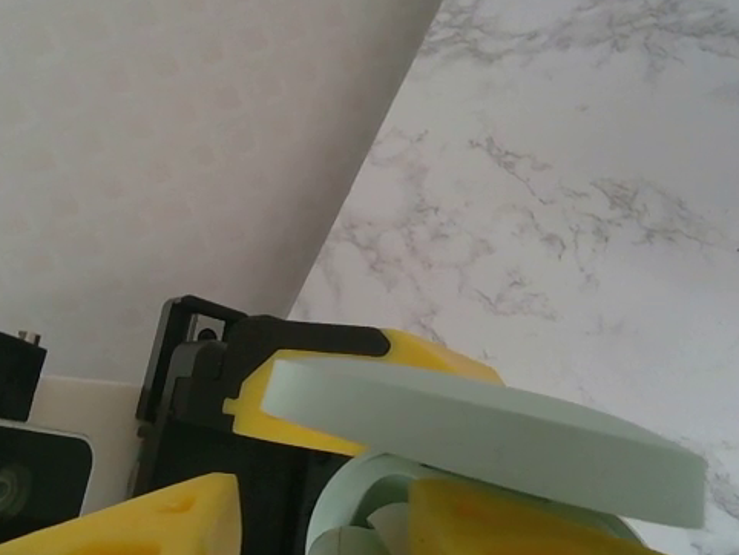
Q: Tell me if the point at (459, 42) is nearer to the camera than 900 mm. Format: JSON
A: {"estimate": true}
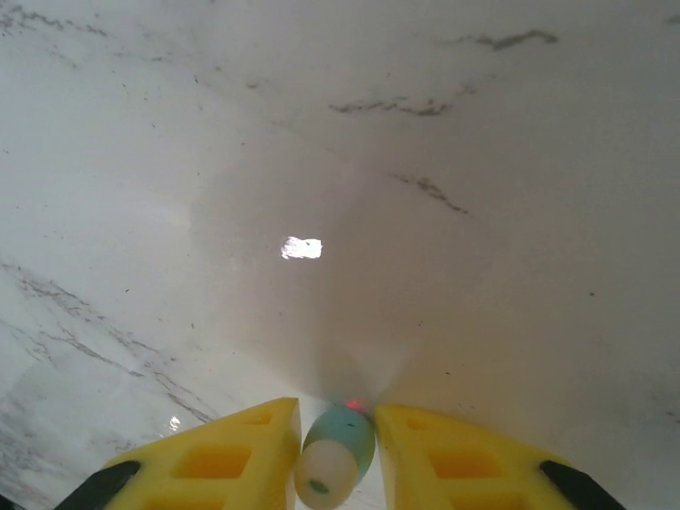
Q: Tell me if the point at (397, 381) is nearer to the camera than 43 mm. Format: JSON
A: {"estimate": false}
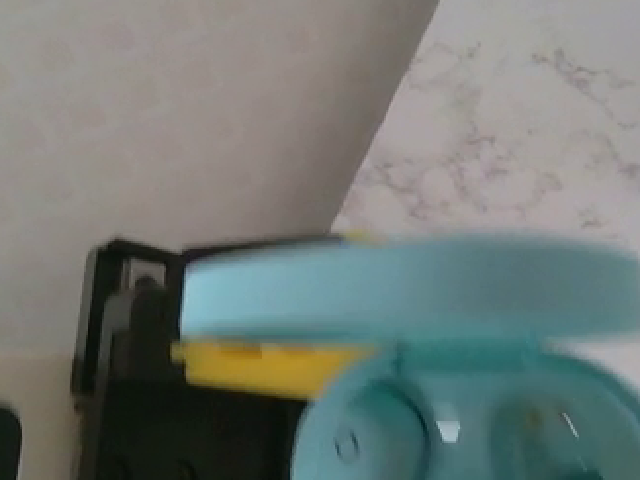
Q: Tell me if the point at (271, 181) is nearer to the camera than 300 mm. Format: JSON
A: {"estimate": false}
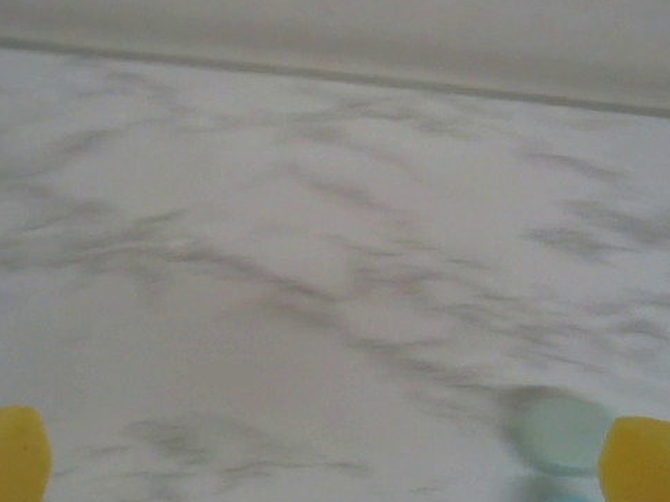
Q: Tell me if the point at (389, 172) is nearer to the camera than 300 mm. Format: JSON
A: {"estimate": false}
